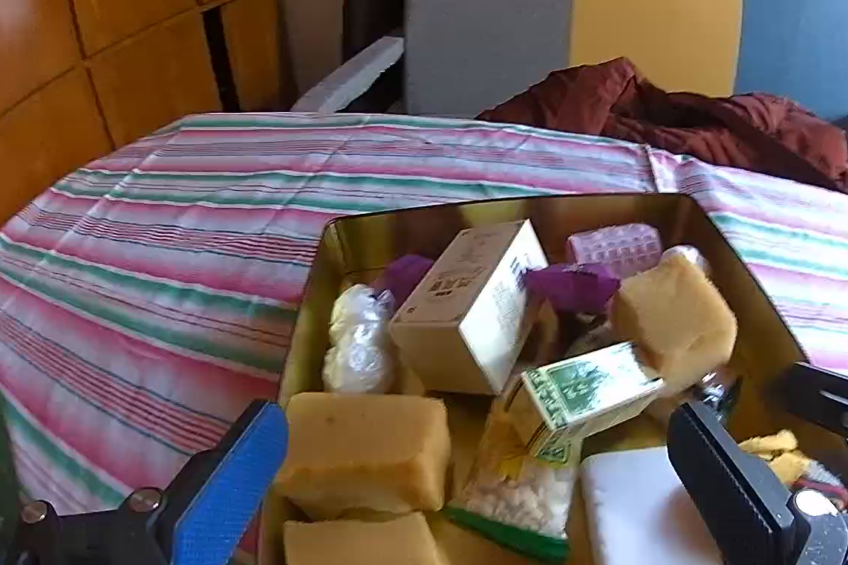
[request] If the gripper is at the image centre, which way, left or right, must it move in the image to reach the purple wrapper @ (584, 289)?
[reply] right
[request] In the picture, is moving to the purple wrapper from the centre a move away from or towards the left edge?
[reply] away from
